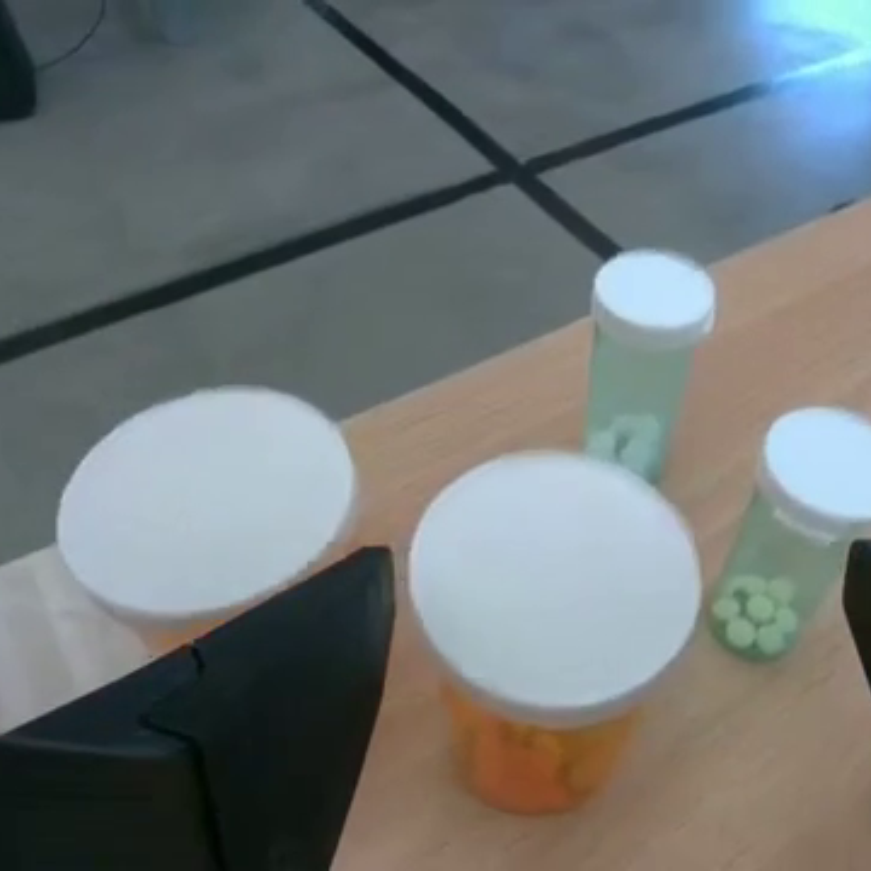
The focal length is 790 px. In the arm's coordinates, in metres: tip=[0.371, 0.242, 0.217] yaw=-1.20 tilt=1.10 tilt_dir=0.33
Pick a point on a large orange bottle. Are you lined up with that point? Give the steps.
Large orange bottle: at (552, 603)
Going straight down, the gripper lands at: (612, 608)
Gap right in the picture ≈ -0.008 m
Gap up in the picture ≈ 0.001 m
Picture right, in the arm's axes = (cos(yaw), sin(yaw)) = (cos(-1.20), sin(-1.20)) = (0.362, -0.932)
Picture up, in the arm's axes = (-sin(yaw), cos(yaw)) = (0.932, 0.362)
Move = gap right × picture right + gap up × picture up = -0.008 × (0.362, -0.932) + 0.001 × (0.932, 0.362) = (-0.002, 0.008) m
Target = tip + move = (0.371, 0.242) + (-0.002, 0.008) = (0.369, 0.250) m
Length of the move = √((-0.002)² + 0.008²) = 0.008 m
Lined up (within 0.02 m)? 0.008 < 0.02, so yes
